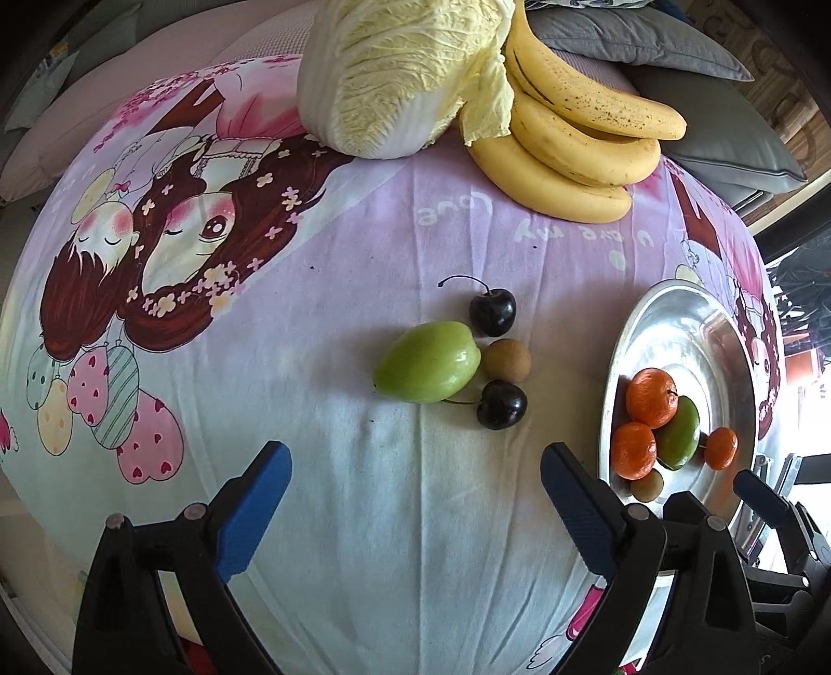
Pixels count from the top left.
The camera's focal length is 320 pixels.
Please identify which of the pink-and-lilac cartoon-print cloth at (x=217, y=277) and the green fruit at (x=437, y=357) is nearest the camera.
green fruit

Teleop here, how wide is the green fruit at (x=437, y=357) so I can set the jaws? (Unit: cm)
3.8

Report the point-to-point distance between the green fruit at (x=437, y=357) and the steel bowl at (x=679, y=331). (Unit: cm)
22.5

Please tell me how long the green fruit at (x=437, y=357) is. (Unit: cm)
5.4

